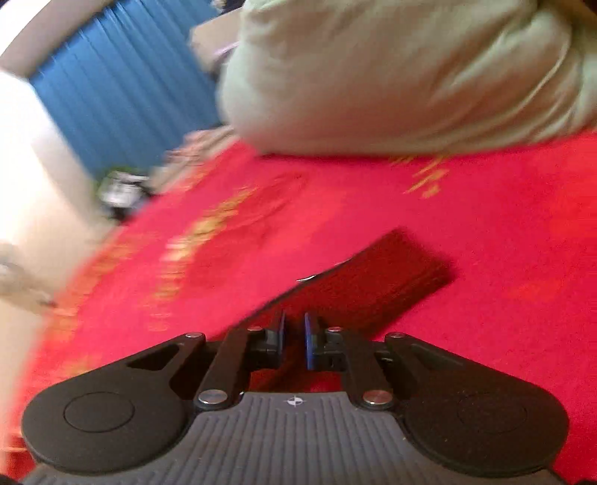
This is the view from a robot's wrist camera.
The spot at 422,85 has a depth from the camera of 10 in.
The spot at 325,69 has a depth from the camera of 12 in.
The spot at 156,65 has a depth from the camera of 67 in.
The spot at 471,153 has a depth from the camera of 11 in.
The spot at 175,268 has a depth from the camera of 17 in.
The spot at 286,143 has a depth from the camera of 21 in.
